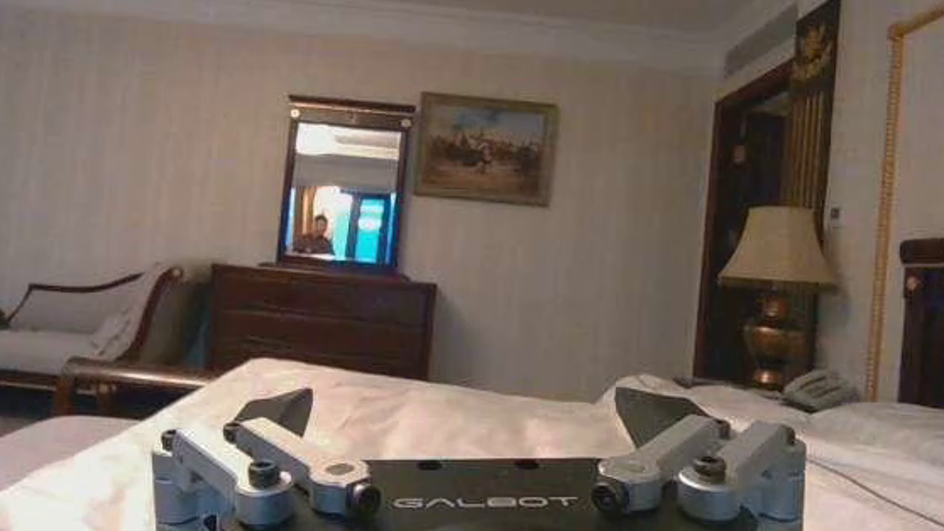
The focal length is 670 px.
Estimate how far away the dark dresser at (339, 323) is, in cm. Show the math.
Physical span ≈ 109.9 cm
Opposite edges: (212, 317), (430, 329)
Apparent span = √((430 - 212)² + (329 - 317)²) = 218 px
Depth = focal length × physical span / apparent span = 670 × 109.9 / 218 = 337.8 cm
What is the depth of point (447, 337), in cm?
386.1
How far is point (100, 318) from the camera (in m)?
3.763
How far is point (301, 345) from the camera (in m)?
3.356
